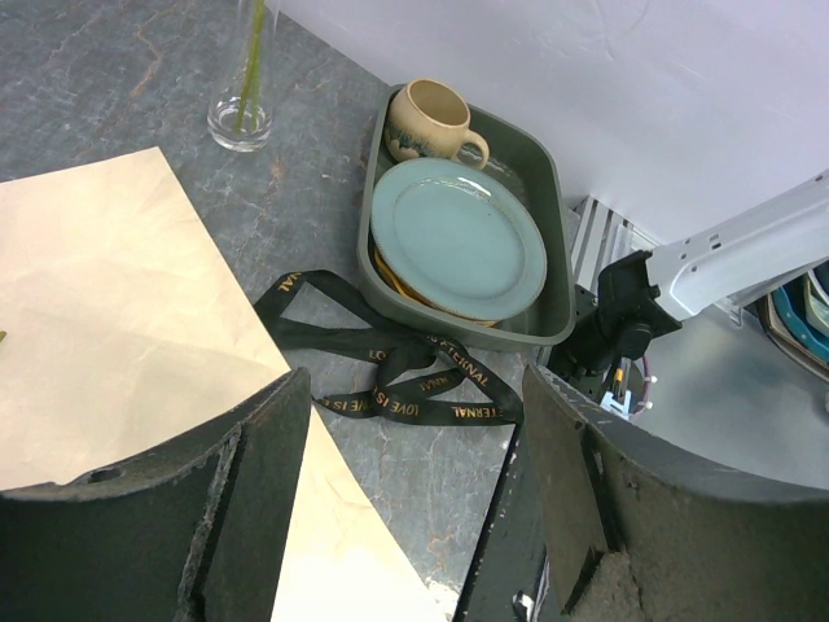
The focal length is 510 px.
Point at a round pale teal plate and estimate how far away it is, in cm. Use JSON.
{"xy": [454, 233], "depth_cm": 59.1}
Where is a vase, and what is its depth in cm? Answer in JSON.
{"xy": [240, 110], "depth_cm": 54.4}
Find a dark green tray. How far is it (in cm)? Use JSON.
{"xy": [522, 165], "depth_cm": 72.7}
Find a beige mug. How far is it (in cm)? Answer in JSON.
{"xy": [428, 122], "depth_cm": 58.8}
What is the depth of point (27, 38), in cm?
52.9
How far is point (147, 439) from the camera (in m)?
0.39
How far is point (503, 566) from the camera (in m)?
0.45
